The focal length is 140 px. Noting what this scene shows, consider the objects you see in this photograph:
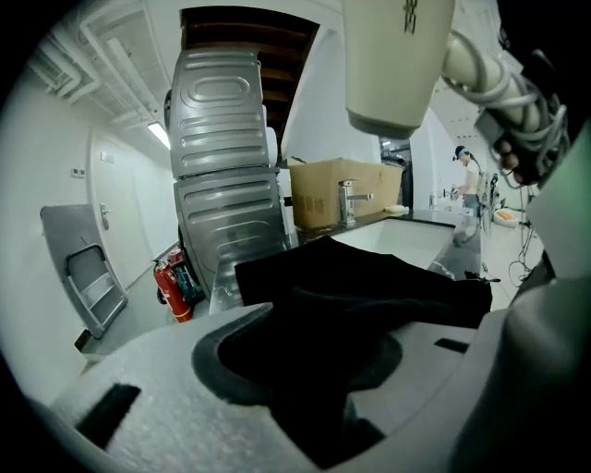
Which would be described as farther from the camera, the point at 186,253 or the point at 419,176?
the point at 419,176

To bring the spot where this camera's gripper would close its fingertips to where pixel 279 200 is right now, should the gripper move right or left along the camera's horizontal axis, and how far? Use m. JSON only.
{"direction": "left", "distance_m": 0.099}

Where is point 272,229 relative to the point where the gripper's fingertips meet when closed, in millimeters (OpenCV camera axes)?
(-136, -87, 649)

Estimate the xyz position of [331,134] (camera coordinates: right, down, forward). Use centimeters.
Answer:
(37.3, -105.4, 123.9)

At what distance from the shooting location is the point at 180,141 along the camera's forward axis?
17.97 inches

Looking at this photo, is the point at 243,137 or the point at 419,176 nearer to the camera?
the point at 243,137

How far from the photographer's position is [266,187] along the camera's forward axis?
2.271ft

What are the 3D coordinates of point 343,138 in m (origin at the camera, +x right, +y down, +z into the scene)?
(0.449, -0.932, 1.135)

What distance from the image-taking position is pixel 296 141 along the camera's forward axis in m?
1.860

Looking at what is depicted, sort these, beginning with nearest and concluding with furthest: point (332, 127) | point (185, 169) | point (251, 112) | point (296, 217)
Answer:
point (185, 169) < point (251, 112) < point (296, 217) < point (332, 127)

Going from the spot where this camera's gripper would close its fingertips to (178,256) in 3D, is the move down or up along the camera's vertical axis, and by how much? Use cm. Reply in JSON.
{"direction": "down", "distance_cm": 11.8}

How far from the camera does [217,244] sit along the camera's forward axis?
64.0 cm

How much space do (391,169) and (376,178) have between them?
149 mm

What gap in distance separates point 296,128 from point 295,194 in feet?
4.963

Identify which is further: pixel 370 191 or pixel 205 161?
pixel 370 191

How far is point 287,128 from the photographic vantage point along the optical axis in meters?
1.938

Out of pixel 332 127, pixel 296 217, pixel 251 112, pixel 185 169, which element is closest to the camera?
pixel 185 169

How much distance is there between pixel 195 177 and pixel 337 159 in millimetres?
659

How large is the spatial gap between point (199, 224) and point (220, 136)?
0.438 metres

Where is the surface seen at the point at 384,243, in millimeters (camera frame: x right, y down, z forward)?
(373, 33, 529)

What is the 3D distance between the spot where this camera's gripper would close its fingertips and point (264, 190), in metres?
0.670

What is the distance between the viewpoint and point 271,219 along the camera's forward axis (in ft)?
2.436

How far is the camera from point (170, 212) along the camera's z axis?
2.755m

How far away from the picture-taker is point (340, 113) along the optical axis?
1045mm

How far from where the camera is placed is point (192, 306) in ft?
2.886

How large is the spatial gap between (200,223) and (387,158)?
1.647 metres

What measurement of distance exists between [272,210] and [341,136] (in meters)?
1.077
